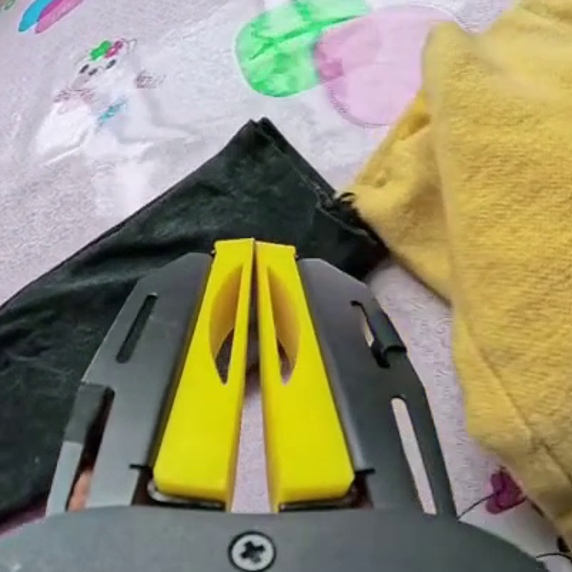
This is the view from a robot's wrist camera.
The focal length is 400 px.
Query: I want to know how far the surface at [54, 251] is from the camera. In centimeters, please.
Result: 34.9 centimeters
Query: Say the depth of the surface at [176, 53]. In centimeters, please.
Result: 38.5 centimeters
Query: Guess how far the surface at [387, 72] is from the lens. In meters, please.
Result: 0.300 meters
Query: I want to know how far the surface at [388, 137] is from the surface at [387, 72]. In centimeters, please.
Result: 7.6 centimeters
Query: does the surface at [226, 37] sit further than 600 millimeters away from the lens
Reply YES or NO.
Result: NO
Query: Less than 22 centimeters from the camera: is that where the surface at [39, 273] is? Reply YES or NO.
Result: NO
